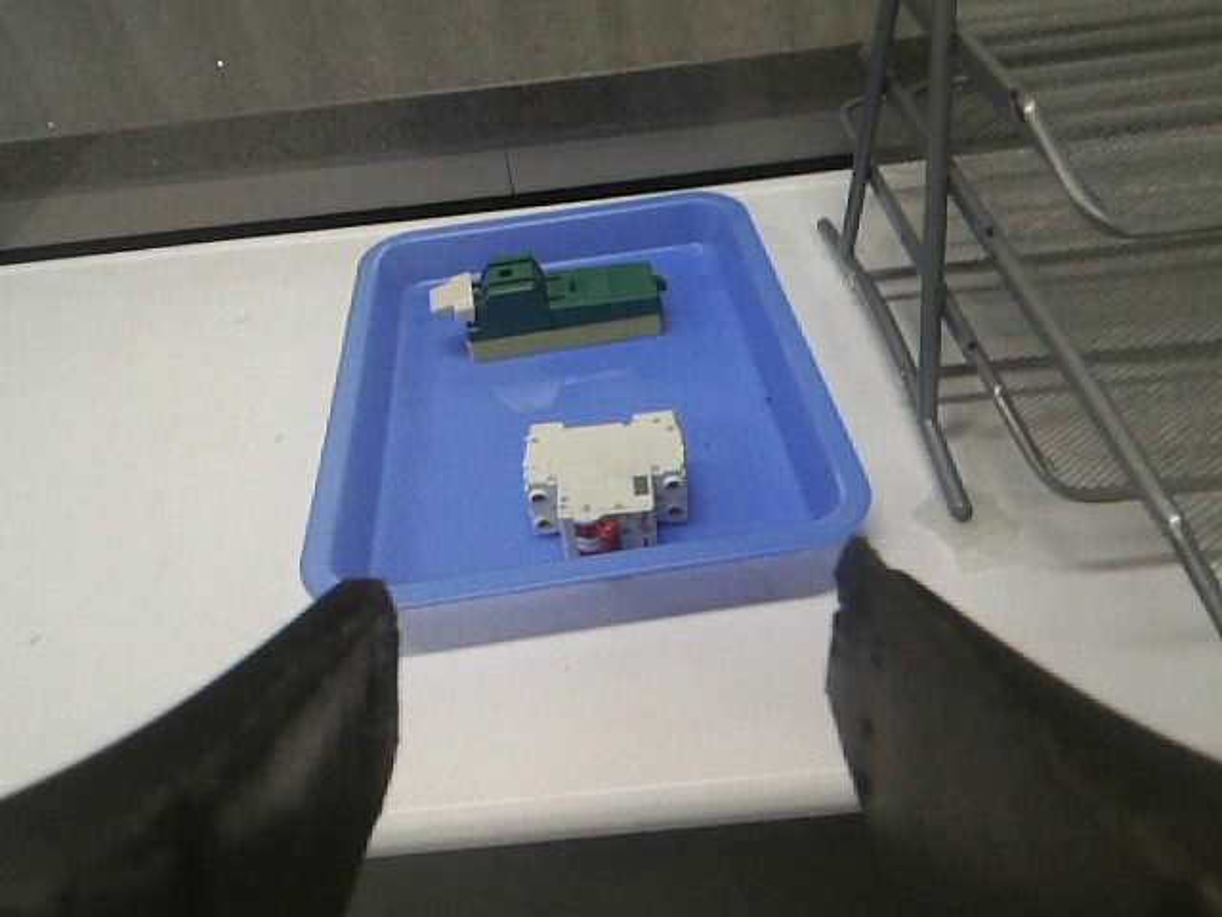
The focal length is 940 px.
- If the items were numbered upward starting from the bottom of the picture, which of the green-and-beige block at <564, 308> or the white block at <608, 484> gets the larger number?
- the green-and-beige block
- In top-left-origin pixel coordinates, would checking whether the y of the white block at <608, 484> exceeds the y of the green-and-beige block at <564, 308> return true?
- yes
